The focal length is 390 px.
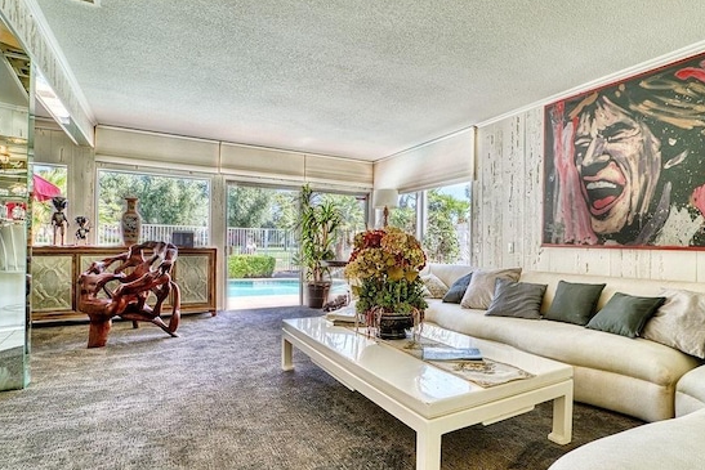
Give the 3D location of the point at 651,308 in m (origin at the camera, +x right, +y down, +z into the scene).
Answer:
(2.00, 0.49, 2.49)

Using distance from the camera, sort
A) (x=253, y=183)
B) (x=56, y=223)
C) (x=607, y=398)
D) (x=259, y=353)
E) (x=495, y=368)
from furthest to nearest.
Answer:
(x=253, y=183), (x=56, y=223), (x=259, y=353), (x=607, y=398), (x=495, y=368)

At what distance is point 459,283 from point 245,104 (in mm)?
3045

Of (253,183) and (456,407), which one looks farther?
(253,183)

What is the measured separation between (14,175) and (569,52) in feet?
13.2

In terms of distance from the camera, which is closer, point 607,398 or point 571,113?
point 607,398

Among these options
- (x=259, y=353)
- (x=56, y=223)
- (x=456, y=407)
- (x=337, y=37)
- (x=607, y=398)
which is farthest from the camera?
(x=56, y=223)

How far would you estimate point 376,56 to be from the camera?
309 cm

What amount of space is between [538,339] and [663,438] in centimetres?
152

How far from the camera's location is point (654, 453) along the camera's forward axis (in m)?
1.16

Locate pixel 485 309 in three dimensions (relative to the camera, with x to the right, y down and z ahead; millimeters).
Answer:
(1287, 723, 3681)

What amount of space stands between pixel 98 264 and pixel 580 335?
4559 millimetres

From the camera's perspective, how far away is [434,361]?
2040mm

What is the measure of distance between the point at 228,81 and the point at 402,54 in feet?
5.51

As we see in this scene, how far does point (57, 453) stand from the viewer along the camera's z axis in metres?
1.94

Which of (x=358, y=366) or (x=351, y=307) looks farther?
(x=351, y=307)

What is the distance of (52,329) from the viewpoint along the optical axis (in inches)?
183

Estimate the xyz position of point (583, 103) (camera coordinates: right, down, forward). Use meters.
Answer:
(2.17, -1.23, 3.55)

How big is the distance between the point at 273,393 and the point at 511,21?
2.94 m

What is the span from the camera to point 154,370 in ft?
10.4

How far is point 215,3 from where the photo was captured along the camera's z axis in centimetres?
251

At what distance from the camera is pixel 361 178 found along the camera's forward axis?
695 centimetres

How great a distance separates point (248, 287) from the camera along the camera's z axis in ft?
21.5
